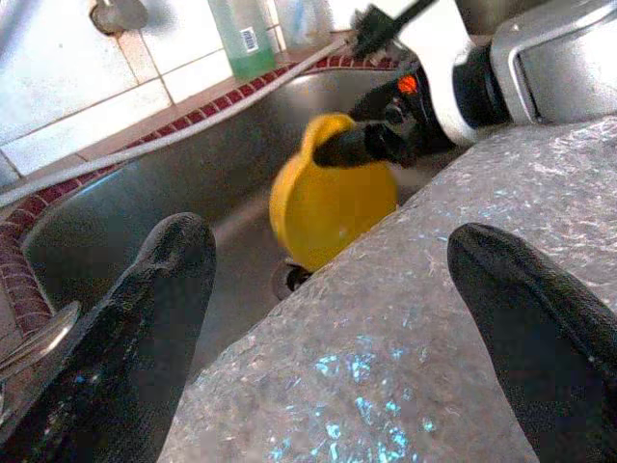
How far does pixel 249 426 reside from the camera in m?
0.099

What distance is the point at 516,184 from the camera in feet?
0.492

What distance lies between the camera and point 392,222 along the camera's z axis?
0.149 meters

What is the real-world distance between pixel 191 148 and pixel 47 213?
157 millimetres

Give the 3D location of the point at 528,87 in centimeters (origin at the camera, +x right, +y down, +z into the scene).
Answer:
(10.0, -6.6, 17.7)

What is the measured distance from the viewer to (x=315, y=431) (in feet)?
0.318

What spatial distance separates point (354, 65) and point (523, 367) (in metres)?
0.469

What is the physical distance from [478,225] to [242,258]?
396 mm

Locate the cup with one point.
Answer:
(328, 203)

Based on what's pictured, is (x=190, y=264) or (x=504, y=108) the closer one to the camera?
(x=190, y=264)

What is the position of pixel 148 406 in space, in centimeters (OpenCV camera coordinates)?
(-2.7, 3.0, 6.5)

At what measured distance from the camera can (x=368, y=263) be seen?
13.2cm

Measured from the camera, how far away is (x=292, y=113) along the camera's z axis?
514 mm

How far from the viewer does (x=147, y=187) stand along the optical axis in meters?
0.420

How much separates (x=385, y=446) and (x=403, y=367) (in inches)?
0.81

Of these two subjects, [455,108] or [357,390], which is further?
[455,108]

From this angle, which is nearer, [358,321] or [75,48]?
[358,321]

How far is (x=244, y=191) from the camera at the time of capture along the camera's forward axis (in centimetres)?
50.8
